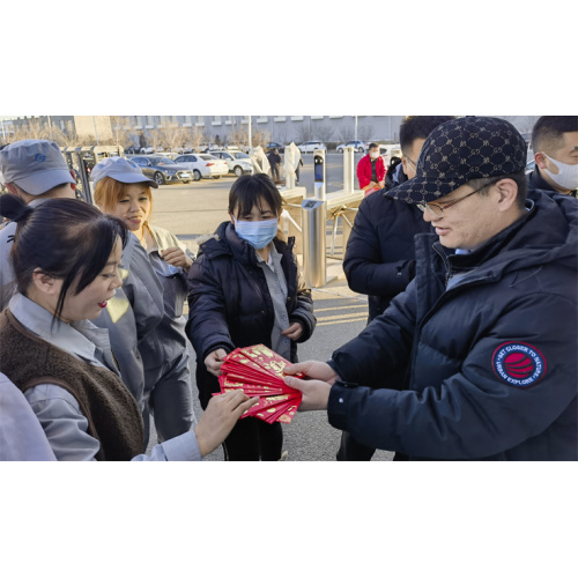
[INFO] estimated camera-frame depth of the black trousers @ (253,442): 7 feet
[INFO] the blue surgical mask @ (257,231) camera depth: 7 feet
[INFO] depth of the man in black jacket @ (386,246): 8 feet
